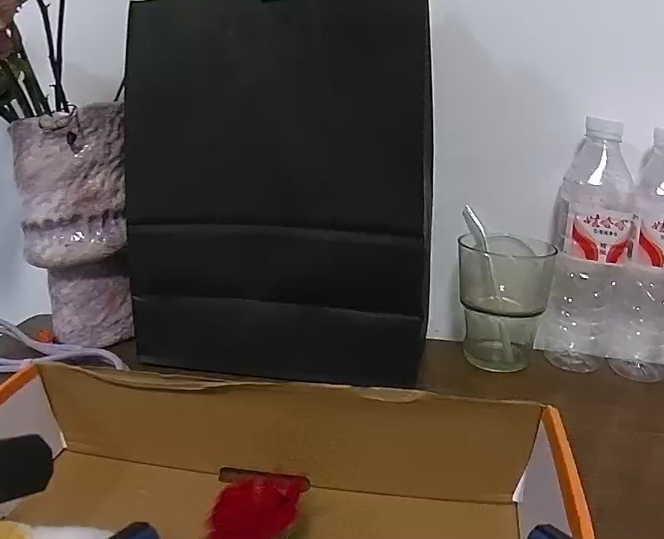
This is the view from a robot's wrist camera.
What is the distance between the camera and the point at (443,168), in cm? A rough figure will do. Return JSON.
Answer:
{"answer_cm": 50}
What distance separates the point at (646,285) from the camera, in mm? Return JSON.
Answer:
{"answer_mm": 427}
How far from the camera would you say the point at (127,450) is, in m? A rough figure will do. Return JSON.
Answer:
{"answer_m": 0.34}
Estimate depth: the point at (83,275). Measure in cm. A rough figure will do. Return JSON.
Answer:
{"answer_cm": 51}
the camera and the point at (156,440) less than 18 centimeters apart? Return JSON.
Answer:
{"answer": false}
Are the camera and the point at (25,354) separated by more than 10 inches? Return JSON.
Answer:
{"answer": true}
